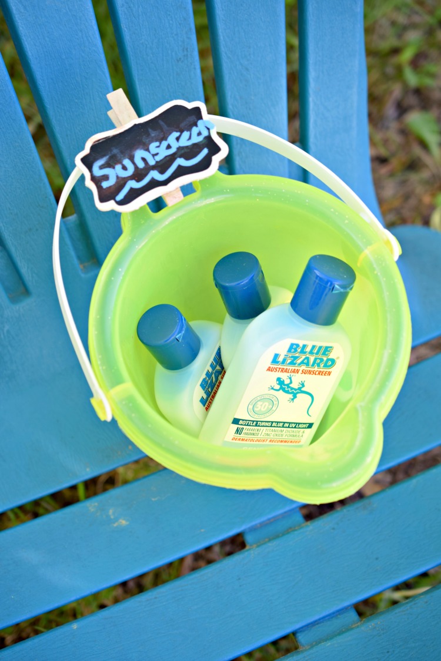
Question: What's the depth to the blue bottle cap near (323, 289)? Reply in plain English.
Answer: Somewhere near 50.1 centimeters.

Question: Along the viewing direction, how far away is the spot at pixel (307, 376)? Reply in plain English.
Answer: 54.0 centimeters from the camera.

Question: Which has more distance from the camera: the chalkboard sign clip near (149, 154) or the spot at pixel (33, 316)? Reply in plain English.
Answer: The spot at pixel (33, 316), by depth.

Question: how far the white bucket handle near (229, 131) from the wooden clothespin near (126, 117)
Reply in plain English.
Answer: 6.3 centimeters

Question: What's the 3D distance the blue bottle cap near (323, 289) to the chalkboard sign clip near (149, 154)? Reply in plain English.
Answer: I get 12.7 centimeters.

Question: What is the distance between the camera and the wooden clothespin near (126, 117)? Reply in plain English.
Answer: 51.3 centimeters from the camera.

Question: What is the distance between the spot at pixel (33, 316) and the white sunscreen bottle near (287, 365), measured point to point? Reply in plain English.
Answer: The distance is about 18.7 centimeters.

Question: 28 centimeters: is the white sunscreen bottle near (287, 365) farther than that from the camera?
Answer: yep

